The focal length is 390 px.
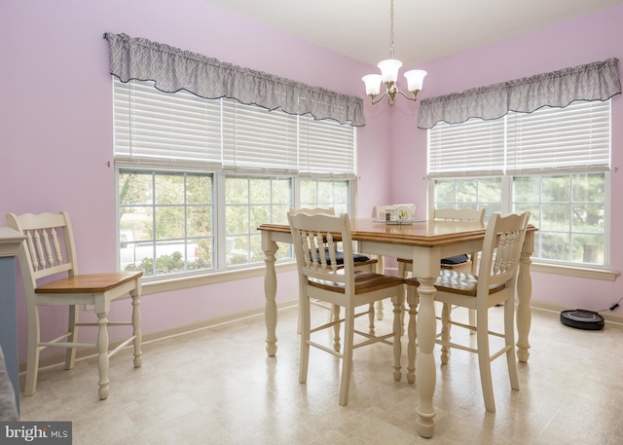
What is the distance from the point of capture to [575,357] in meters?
2.58

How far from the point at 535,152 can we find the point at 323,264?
2806 millimetres

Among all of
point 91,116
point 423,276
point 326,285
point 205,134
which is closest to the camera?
point 423,276

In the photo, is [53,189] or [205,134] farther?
[205,134]

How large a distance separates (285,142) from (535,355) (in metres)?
2.65

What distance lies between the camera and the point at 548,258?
149 inches

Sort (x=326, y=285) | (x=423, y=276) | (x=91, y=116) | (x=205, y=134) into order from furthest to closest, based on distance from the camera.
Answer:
(x=205, y=134) > (x=91, y=116) > (x=326, y=285) > (x=423, y=276)

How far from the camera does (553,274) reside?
3.66 m

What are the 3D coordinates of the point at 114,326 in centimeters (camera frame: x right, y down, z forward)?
(-139, 73, 276)

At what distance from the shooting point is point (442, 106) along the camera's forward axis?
428 cm

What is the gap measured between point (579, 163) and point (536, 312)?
140cm

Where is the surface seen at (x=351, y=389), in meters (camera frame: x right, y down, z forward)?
(0.23, 0.93, 2.19)

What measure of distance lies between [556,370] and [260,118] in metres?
2.91

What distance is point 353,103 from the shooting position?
4254mm

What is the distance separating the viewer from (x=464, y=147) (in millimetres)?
4207

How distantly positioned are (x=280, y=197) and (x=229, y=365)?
1.76 metres

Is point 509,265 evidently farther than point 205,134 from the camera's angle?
No

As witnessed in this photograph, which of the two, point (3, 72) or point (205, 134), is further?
point (205, 134)

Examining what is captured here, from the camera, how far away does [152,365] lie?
8.23 feet

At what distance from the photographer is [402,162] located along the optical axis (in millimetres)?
4734

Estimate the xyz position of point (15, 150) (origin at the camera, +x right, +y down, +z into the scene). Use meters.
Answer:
(-1.78, -0.43, 2.34)

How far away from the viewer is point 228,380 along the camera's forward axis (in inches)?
90.3

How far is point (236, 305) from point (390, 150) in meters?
2.69
